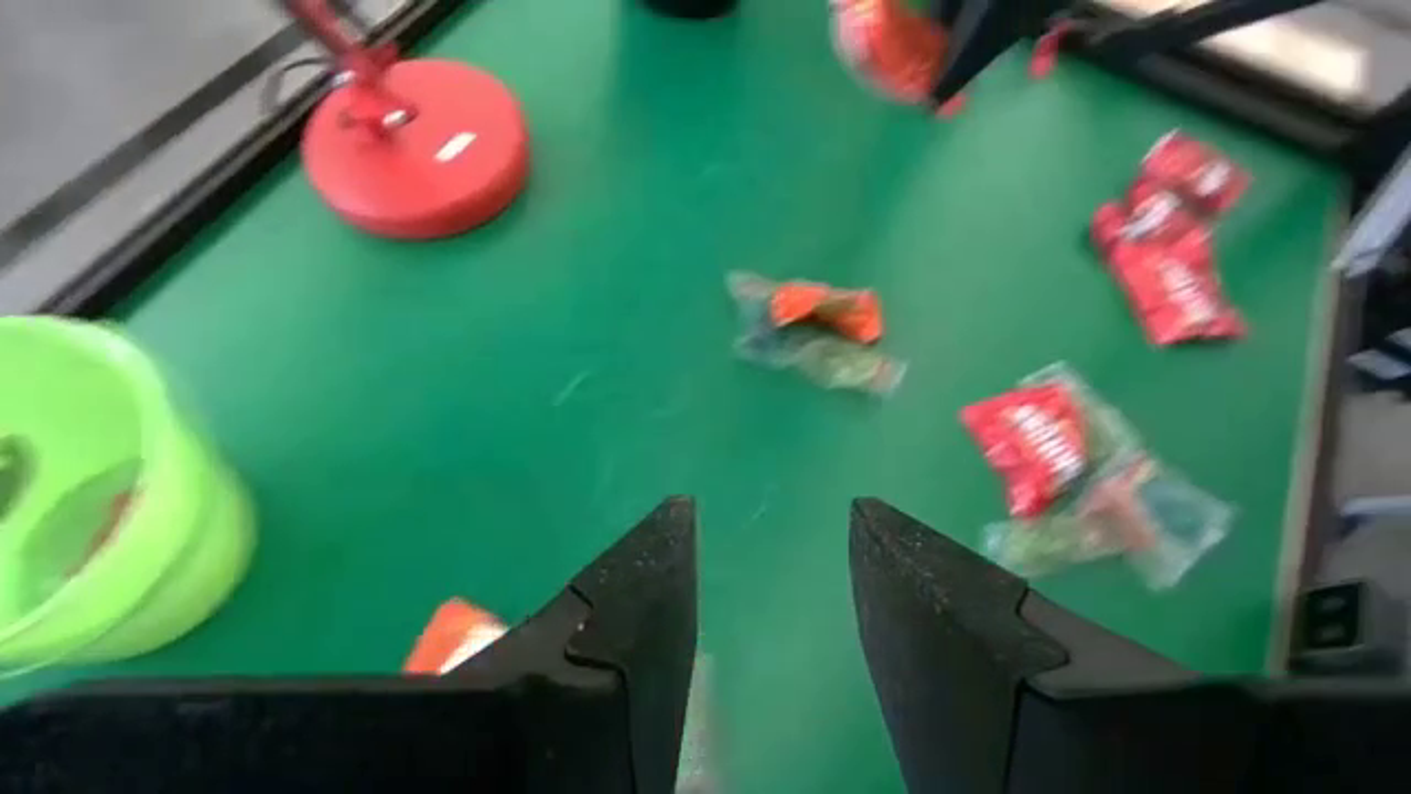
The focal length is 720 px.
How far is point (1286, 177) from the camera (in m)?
0.594
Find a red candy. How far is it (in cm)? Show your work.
Position in the image: (1021, 422)
Edge pixels: (1009, 393), (1062, 493)
Apparent span = √((1062 − 1009)² + (493 − 393)²) = 113 px
Real span ≈ 7.1 cm
Depth = focal length × real span / apparent span = 720 × 7.1 / 113 = 45.2 cm
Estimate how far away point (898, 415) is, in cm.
45.8
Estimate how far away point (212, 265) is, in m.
0.459
